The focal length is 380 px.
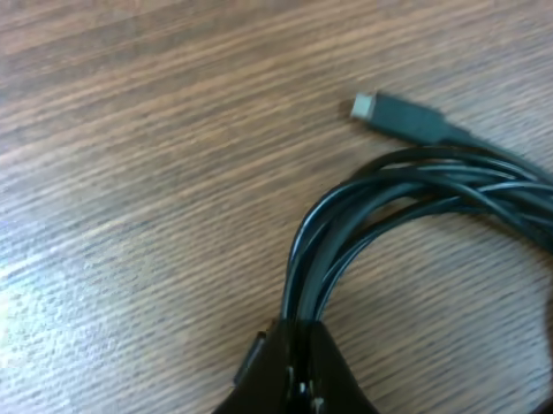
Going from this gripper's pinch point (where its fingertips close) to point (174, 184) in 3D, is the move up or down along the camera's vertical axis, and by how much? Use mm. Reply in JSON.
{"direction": "up", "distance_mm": 41}

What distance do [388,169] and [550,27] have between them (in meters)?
0.092

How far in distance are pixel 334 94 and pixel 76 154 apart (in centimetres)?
8.2

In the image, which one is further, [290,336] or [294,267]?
[294,267]

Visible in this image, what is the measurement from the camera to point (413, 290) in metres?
0.120

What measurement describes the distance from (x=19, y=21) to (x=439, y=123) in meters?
0.132

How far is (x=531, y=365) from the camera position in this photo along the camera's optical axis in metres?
0.121

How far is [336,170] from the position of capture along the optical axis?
121mm

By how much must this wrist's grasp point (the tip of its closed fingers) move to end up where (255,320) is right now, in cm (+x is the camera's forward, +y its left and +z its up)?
(2.0, 1.2, -0.1)

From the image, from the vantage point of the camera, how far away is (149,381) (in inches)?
4.36

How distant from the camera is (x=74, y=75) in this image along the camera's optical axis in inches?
4.57

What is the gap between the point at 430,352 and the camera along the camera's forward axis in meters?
0.119

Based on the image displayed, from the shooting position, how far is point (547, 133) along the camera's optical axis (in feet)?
0.425

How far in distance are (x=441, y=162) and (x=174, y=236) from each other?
87mm

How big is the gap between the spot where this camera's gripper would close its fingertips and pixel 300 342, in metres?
0.003

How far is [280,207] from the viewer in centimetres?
11.8

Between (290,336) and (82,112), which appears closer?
(290,336)

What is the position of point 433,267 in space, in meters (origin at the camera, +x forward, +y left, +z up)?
(0.121, -0.053, -0.020)

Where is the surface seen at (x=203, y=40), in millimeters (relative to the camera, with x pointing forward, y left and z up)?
(121, 23, 53)

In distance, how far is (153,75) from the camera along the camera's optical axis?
4.66 inches

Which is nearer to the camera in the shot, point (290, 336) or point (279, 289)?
point (290, 336)

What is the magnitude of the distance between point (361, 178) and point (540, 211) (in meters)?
0.061

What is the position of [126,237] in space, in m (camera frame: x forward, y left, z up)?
(0.114, 0.044, -0.009)

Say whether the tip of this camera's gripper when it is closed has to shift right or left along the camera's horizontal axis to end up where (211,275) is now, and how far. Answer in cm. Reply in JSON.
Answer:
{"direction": "left", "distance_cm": 2.6}
